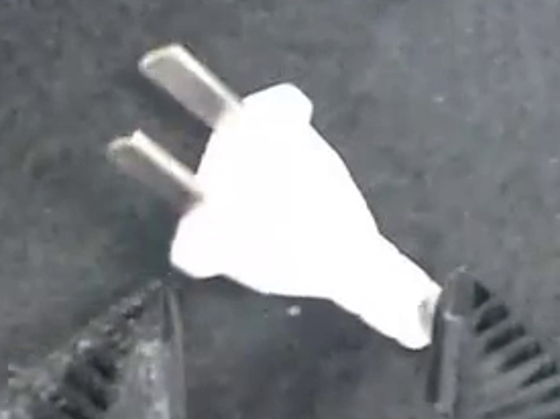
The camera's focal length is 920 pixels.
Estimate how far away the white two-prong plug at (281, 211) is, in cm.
11.5
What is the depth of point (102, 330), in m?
0.115
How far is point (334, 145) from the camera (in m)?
0.120
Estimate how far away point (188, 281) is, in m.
0.122
